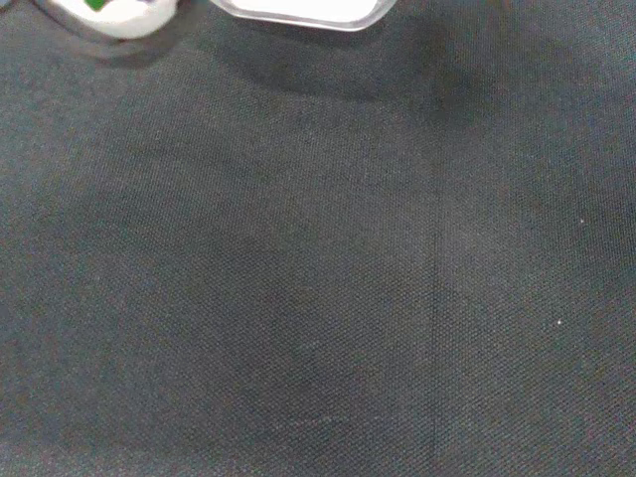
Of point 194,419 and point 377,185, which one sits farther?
point 377,185

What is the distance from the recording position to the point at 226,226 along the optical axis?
0.148 m

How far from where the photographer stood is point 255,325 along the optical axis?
138mm

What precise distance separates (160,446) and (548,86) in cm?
13.8

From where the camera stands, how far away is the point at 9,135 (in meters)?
0.155

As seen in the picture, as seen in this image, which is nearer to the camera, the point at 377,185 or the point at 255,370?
the point at 255,370

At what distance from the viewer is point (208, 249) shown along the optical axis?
0.477ft

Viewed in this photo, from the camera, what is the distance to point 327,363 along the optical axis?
0.446ft

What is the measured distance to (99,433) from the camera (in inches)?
5.00

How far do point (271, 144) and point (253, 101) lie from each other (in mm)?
14

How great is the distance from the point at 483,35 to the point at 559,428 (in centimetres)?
11.1

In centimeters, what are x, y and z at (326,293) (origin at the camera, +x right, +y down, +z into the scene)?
(0.1, 1.3, 14.3)

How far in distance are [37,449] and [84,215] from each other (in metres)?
0.054

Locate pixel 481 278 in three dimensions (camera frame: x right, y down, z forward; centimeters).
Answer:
(3.9, 1.0, 14.7)

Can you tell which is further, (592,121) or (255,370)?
(592,121)

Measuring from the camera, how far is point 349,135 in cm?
16.2

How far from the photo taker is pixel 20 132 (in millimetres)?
156

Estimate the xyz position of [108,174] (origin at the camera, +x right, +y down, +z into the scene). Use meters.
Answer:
(-0.053, -0.016, 0.152)

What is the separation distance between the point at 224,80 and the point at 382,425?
0.099m

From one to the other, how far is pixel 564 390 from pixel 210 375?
7.9cm

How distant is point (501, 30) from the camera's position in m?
0.181
